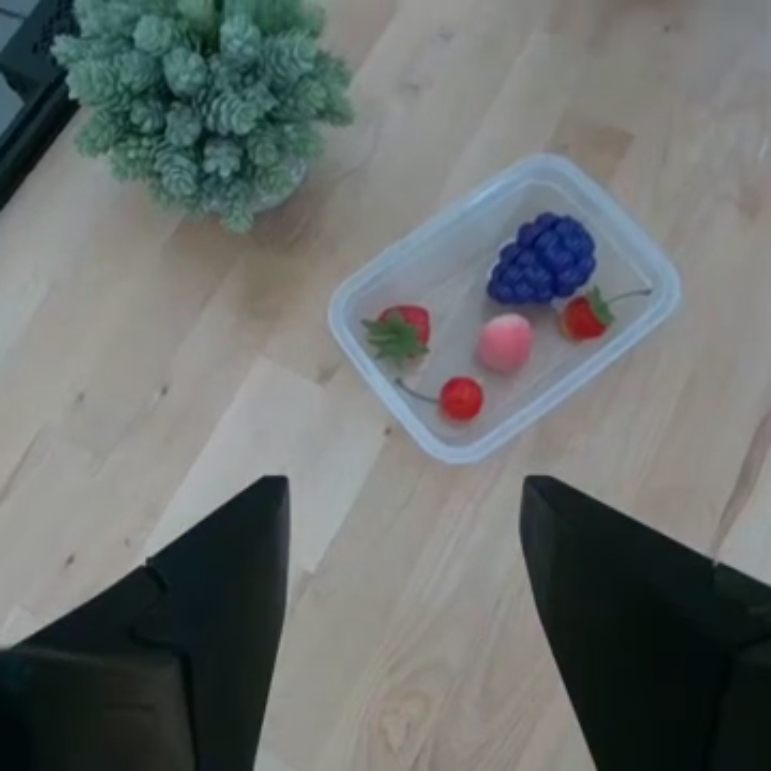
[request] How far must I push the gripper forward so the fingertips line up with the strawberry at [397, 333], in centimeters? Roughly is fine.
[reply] Approximately 29 centimeters.
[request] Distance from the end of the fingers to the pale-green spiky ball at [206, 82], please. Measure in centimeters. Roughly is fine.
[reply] Approximately 30 centimeters.
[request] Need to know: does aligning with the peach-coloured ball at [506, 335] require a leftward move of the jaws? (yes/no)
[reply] No.
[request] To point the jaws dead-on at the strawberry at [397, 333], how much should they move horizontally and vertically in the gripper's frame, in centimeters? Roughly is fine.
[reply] Right: 2 centimeters, down: 5 centimeters.
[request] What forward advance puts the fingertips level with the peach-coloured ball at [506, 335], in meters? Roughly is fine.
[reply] Approximately 0.29 meters.
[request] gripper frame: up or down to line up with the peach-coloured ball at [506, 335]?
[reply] Down.
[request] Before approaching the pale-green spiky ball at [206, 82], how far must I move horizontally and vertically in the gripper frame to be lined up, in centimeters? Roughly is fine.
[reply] Left: 8 centimeters, up: 8 centimeters.
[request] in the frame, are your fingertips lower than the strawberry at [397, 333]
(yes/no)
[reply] Yes.
